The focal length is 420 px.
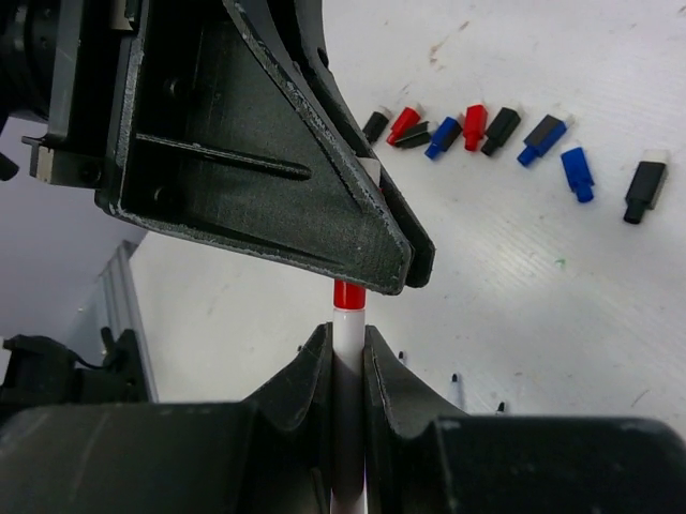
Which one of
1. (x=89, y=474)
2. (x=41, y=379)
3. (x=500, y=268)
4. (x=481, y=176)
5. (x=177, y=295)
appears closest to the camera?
(x=89, y=474)

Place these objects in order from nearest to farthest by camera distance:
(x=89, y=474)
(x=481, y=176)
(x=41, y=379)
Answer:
(x=89, y=474)
(x=481, y=176)
(x=41, y=379)

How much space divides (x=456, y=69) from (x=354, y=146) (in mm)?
280

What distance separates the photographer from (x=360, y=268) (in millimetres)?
101

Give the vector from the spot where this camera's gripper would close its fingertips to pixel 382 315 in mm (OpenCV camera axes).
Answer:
(24, 21, 166)

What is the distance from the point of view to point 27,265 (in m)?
0.648

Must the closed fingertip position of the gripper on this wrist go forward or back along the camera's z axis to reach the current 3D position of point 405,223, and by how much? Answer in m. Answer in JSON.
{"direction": "back", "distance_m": 0.036}

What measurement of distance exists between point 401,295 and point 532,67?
7.51 inches

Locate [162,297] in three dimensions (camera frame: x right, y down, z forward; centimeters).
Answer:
(-24.9, 4.4, 55.3)

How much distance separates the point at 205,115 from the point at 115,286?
0.633 metres

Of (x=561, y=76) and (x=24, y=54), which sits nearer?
(x=24, y=54)

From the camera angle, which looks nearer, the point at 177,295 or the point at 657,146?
the point at 657,146

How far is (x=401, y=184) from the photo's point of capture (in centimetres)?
34.7

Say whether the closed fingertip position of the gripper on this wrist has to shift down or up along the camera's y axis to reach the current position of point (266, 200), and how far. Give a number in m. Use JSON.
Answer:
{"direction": "up", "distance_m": 0.034}

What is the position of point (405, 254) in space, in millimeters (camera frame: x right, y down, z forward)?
(12, -2, 97)

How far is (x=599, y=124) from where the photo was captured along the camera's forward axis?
0.847 ft

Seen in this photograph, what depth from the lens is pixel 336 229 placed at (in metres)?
0.103

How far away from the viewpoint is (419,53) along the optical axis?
0.388 metres

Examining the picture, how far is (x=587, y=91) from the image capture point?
27.0 centimetres

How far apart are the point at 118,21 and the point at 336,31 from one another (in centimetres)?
44.5

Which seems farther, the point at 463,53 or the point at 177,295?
the point at 177,295

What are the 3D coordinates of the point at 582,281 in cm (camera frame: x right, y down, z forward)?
(13.0, 1.0, 23.5)

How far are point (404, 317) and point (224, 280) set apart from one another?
247mm

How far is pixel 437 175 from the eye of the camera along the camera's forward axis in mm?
327

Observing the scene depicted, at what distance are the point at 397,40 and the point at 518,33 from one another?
0.132 m

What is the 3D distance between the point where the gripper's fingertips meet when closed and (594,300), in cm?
15.6

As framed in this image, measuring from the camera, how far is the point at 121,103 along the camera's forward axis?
0.351ft
